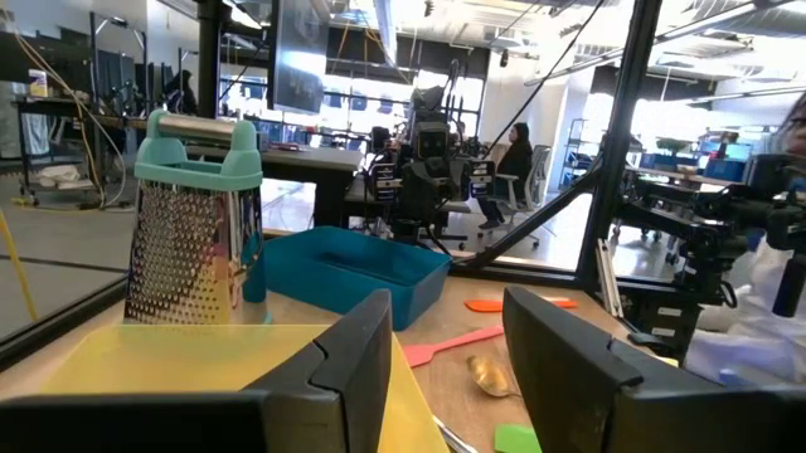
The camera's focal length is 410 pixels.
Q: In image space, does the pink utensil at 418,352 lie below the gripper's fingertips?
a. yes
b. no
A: a. yes
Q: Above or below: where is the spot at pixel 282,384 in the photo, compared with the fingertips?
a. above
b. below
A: b. below
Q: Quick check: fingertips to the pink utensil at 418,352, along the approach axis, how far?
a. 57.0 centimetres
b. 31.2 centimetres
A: b. 31.2 centimetres
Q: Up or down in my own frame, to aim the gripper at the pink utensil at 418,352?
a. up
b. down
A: b. down
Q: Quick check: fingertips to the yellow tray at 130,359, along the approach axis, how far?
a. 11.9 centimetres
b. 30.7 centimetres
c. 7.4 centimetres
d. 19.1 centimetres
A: d. 19.1 centimetres
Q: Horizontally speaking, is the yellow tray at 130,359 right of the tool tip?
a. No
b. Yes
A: a. No
